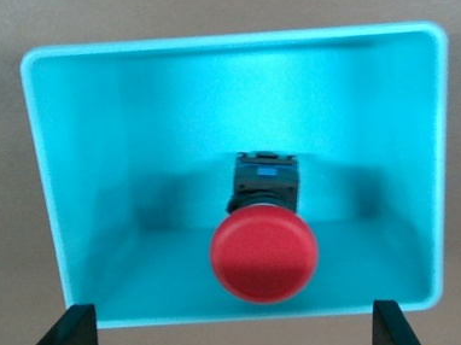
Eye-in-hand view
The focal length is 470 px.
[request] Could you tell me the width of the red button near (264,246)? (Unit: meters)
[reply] About 0.038 meters.
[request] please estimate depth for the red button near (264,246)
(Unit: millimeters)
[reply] It's about 166 millimeters away.
